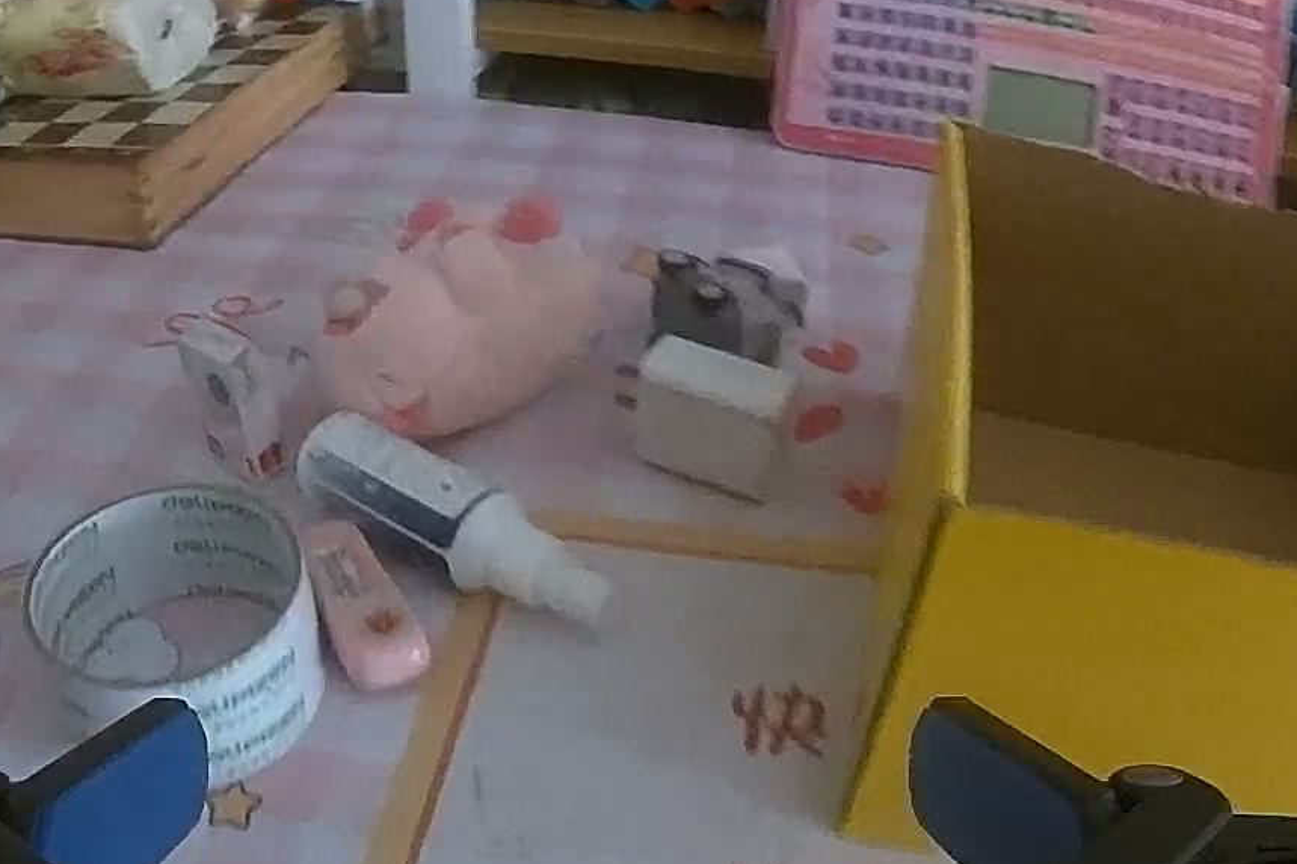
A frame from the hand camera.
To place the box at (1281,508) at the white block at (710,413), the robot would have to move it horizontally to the left in the image.
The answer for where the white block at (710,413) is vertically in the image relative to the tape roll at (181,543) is up.
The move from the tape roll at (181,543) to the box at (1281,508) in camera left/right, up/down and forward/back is 16.2 inches right, 0.2 inches up and 1.6 inches forward.
